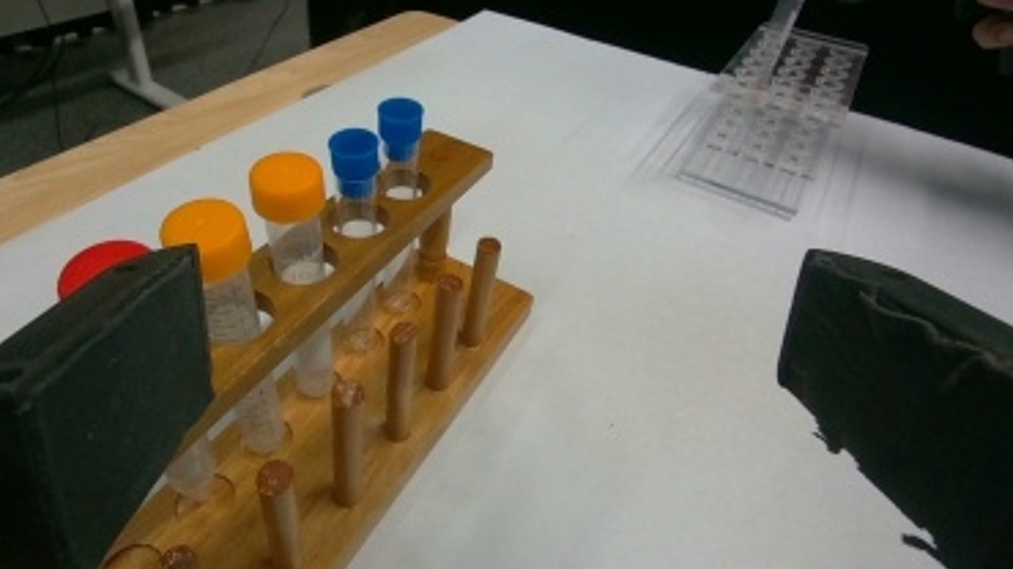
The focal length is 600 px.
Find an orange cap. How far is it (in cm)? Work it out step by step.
Position in the image: (206, 225)
Edges: (179, 206), (243, 266)
Apparent size = sqrt((243 - 179)^2 + (266 - 206)^2) = 88 px
True size: about 2.2 cm
Distance = focal length * true size / apparent size = 600 * 2.2 / 88 = 15.0 cm
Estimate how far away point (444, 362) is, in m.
0.239
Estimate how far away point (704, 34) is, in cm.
98.7
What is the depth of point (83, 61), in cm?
190.3
